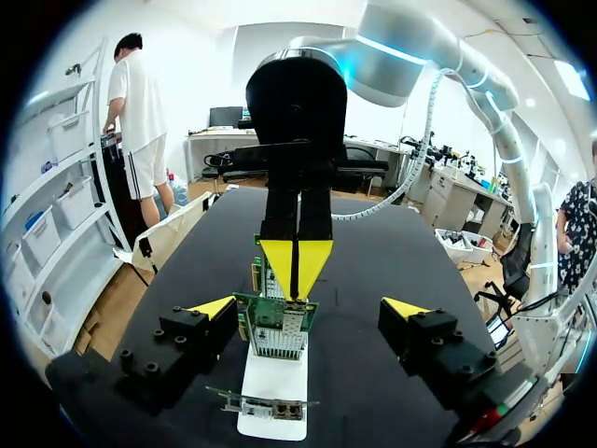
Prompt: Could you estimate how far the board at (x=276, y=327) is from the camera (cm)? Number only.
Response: 15.8

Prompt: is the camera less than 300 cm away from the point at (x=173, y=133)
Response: Yes

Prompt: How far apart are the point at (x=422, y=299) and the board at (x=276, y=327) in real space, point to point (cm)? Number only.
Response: 31.0

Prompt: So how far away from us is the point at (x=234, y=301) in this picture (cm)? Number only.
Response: 10.1

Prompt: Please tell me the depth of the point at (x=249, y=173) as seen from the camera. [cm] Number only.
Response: 15.1

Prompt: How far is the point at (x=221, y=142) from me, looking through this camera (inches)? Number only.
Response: 106.5

